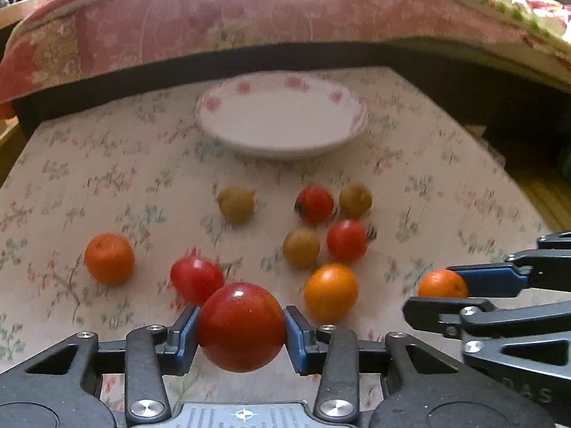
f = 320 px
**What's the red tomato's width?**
0.039 meters.

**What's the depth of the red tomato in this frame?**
0.124 meters.

